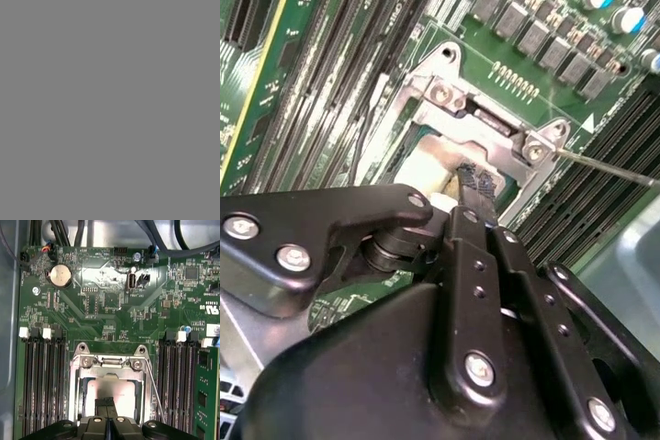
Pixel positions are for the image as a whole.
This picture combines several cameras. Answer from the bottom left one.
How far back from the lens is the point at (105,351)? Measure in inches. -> Approx. 6.7 inches
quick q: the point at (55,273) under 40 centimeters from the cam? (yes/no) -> Yes
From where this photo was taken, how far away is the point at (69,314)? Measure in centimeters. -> Approx. 17.0 centimeters
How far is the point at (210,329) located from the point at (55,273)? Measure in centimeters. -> Approx. 15.3 centimeters
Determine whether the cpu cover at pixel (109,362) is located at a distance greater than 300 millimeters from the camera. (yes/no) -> No
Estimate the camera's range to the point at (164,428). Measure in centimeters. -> Approx. 10.3 centimeters
